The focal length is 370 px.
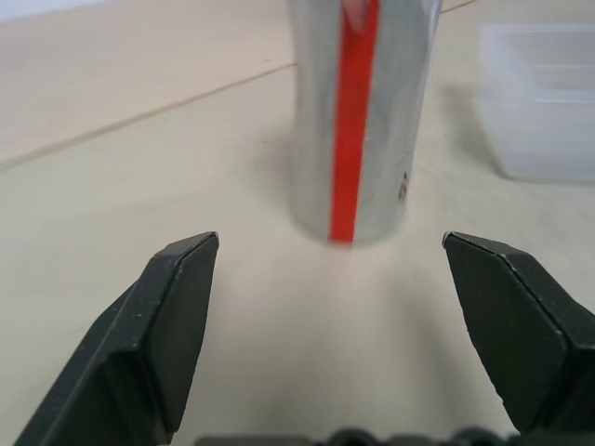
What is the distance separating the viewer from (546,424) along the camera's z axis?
6.6 cm

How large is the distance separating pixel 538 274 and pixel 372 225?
7.3 cm

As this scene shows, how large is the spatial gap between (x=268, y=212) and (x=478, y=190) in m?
0.098

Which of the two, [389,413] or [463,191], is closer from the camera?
[389,413]

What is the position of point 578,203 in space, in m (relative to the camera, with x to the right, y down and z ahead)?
(0.127, -0.010, 0.163)

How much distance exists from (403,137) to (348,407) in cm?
8.6

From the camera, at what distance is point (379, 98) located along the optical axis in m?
0.110

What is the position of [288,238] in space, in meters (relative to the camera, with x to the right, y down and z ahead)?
(-0.004, 0.005, 0.147)

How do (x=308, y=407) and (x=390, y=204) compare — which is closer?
(x=308, y=407)

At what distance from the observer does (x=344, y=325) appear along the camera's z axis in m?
0.119

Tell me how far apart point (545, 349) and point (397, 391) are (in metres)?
0.050

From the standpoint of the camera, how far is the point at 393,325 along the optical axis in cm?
11.8

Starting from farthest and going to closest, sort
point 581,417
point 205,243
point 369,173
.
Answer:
point 369,173 > point 205,243 > point 581,417

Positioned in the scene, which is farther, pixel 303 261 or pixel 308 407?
pixel 303 261

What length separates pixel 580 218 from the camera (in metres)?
0.156

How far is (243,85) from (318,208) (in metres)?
0.157

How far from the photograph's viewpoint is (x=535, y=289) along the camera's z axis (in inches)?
2.67

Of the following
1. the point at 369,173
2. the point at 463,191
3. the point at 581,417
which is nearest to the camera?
the point at 581,417

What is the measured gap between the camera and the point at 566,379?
60mm

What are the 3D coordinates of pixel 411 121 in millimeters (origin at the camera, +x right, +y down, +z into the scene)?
(38, -34, 121)

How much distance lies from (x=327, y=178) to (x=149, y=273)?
0.075m

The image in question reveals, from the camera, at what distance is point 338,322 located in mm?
120

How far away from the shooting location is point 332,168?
4.99 inches
